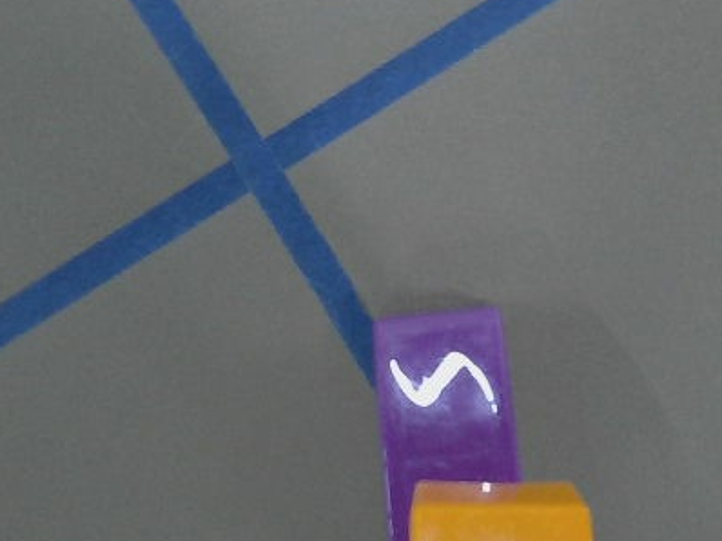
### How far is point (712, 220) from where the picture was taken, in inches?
8.2

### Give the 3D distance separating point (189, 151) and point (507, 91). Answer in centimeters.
8.4

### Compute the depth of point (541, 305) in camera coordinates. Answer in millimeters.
214

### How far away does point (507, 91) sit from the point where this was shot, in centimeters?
21.4

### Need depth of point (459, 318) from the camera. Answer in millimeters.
195

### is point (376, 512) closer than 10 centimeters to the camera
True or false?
False

